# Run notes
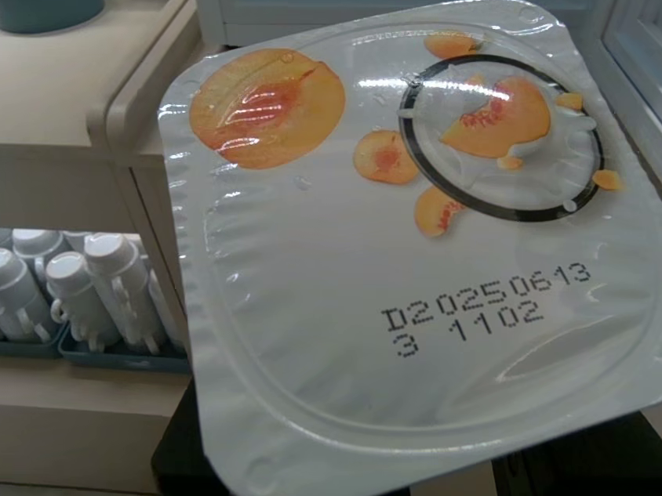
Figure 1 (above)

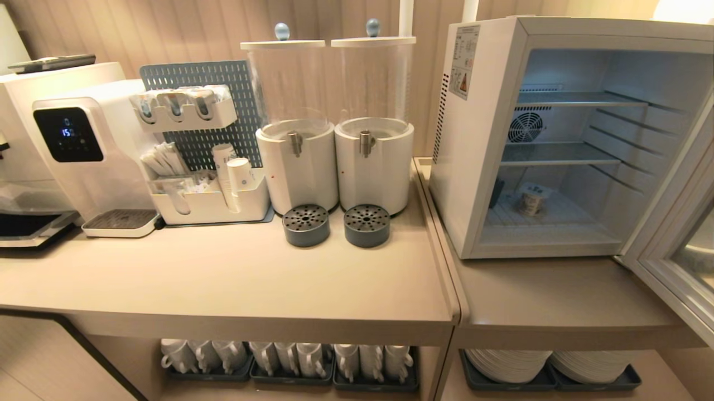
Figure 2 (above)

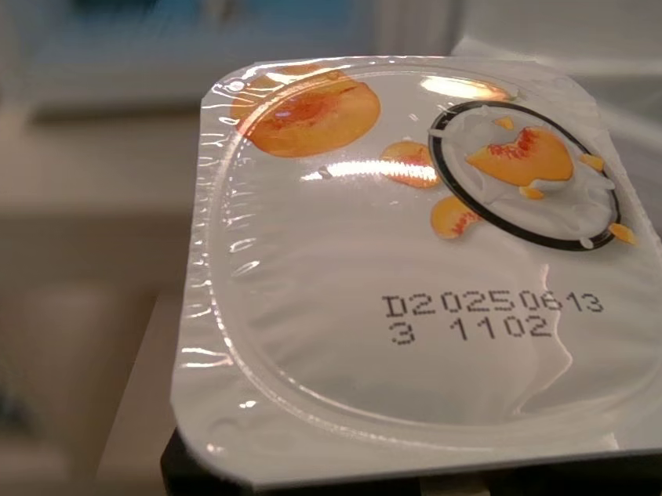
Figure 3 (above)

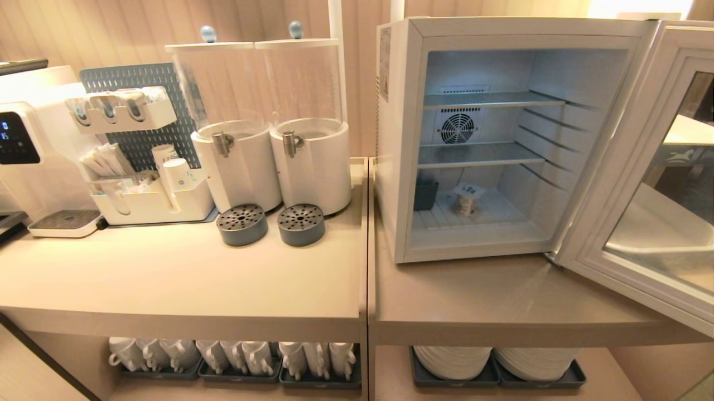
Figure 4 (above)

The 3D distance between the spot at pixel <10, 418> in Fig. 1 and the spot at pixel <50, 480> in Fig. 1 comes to 305mm.
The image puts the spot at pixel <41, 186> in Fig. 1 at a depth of 439mm.
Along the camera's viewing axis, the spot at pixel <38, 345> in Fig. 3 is 623mm out.
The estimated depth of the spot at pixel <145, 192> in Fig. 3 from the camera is 423mm.
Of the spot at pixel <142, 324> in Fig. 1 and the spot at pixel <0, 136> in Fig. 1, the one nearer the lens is the spot at pixel <0, 136> in Fig. 1.
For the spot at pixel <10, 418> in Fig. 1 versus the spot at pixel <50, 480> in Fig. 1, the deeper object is the spot at pixel <50, 480> in Fig. 1.
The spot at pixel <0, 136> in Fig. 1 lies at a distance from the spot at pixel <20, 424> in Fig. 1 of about 635mm.
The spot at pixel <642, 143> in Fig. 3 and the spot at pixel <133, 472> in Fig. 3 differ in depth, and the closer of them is the spot at pixel <642, 143> in Fig. 3.
